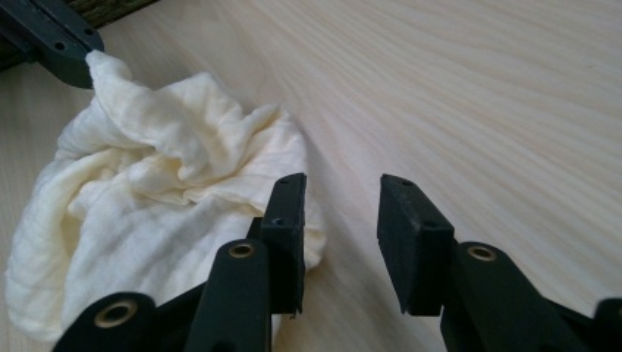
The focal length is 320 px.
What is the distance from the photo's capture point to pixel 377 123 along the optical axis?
0.562ft

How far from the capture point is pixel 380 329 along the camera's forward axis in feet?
0.387

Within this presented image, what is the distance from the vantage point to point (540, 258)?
12.3cm

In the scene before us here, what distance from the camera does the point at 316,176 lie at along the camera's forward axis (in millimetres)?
159

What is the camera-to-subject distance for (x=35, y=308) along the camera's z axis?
0.357ft

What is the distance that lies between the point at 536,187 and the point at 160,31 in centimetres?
28.2

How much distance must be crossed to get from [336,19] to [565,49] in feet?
0.466

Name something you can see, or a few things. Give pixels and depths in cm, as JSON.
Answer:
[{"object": "cloth", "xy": [162, 182], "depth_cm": 11.4}]

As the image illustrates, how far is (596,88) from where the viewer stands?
0.535ft

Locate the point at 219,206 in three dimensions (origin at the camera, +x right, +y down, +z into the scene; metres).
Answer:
(-0.035, 0.012, 0.123)

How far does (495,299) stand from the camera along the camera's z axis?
0.053 m

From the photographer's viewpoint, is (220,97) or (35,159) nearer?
(220,97)

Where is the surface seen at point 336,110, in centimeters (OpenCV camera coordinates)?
(1.5, -3.7, 18.1)

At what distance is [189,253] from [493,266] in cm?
8.7

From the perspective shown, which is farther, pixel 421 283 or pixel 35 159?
pixel 35 159

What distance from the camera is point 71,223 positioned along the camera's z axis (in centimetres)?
11.6

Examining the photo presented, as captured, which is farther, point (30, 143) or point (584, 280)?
point (30, 143)

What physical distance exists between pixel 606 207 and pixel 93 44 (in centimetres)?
22.8
